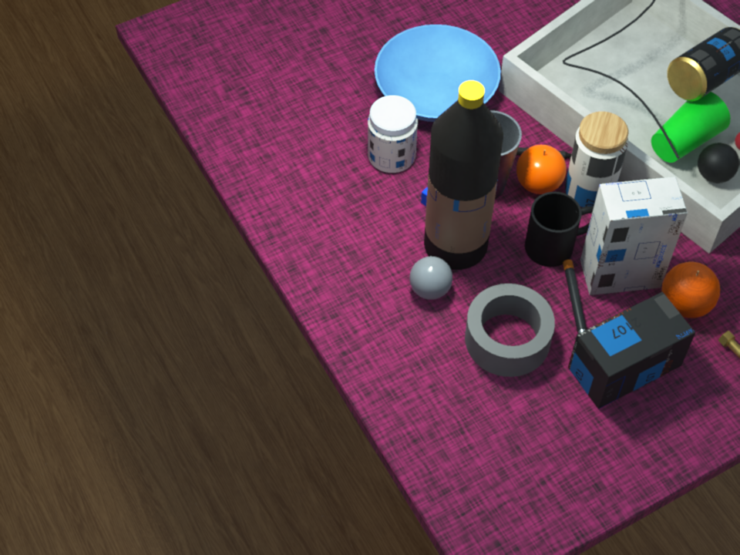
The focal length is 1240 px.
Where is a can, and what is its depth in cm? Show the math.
Location: (706, 65)
Endpoints: (697, 45), (721, 84)
Size in the image = sqrt((721 - 697)^2 + (84 - 45)^2) = 46 px
Real size ≈ 6.3 cm
Distance from the camera = focal length * real size / size in the image = 1240 * 6.3 / 46 = 169.8 cm
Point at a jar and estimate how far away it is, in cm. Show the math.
Location: (392, 134)
Endpoints: (392, 95), (392, 172)
Size in the image = 172 - 95 = 77 px
Real size ≈ 10.9 cm
Distance from the camera = focal length * real size / size in the image = 1240 * 10.9 / 77 = 175.5 cm
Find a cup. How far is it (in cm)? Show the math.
Location: (691, 126)
Endpoints: (653, 149), (724, 103)
Size in the image = sqrt((724 - 653)^2 + (149 - 103)^2) = 85 px
Real size ≈ 11.8 cm
Distance from the camera = focal length * real size / size in the image = 1240 * 11.8 / 85 = 172.1 cm
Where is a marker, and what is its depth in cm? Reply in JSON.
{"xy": [574, 296], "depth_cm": 164.0}
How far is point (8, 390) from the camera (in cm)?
257.9
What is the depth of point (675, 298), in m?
1.596
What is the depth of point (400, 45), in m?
1.858
